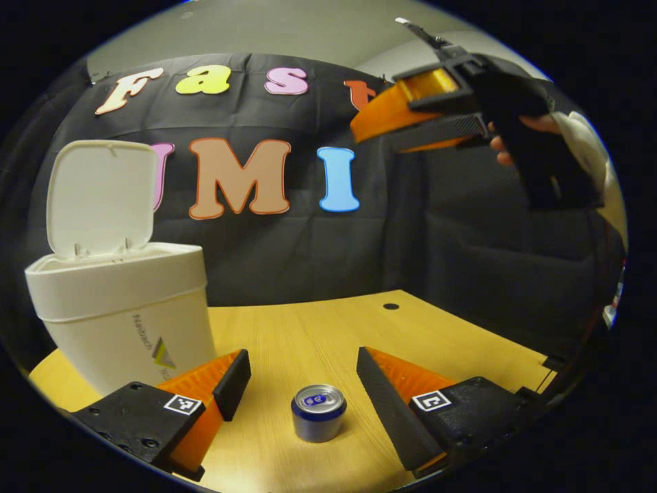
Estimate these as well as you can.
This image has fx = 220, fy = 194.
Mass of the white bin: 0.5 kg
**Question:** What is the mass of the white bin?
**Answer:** The white bin has a mass of 0.5 kg.

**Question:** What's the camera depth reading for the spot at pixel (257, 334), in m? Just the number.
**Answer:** 0.461

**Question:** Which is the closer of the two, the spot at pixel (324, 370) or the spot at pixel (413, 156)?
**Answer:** spot at pixel (324, 370)

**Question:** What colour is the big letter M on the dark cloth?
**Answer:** Brown with an orange edge.

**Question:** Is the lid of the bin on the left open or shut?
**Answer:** The lid of the bin is open.

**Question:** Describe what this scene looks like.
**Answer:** A small can sits on a light wooden table between two black and orange gripper fingers, with a white lidded bin to the left. Behind the table hangs a dark cloth decorated with colourful letters. At the upper right, a person's hand holds another black and orange gripper.

